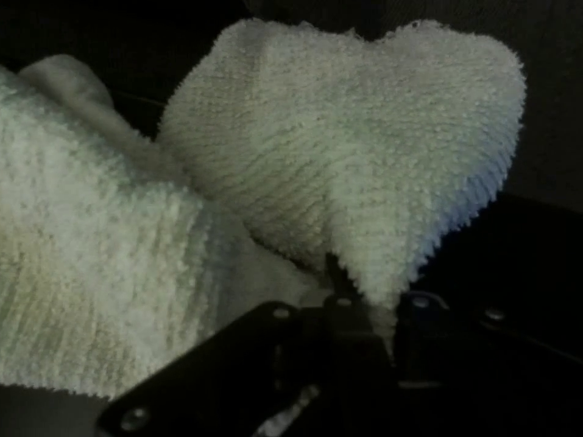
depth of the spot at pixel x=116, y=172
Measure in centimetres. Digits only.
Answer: 14.4
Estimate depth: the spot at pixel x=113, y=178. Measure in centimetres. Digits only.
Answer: 14.2
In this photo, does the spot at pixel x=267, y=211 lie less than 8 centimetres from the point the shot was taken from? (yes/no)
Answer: No.
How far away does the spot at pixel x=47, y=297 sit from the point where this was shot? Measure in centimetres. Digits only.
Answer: 15.1
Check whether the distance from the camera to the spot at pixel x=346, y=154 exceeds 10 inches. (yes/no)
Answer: No.
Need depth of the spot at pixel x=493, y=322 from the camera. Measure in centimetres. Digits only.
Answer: 12.3
